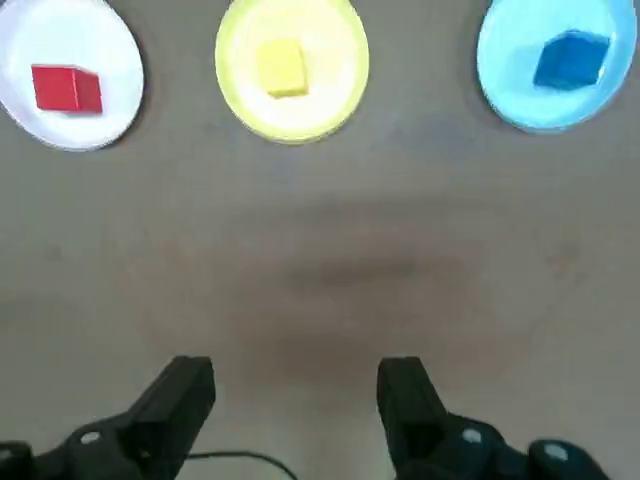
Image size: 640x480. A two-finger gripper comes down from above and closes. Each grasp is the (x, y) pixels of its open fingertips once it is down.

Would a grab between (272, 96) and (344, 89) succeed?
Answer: No

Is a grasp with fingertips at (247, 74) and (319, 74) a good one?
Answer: Yes

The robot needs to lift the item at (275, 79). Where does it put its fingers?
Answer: [[254, 77], [313, 67]]

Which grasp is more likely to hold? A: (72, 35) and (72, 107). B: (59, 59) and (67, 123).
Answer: B

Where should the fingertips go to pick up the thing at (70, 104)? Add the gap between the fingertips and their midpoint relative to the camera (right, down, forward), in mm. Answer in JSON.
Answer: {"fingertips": [[74, 63], [80, 121]], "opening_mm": 66, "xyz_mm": [-299, -184, 467]}

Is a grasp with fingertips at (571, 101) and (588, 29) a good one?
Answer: Yes

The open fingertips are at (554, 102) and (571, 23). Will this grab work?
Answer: Yes

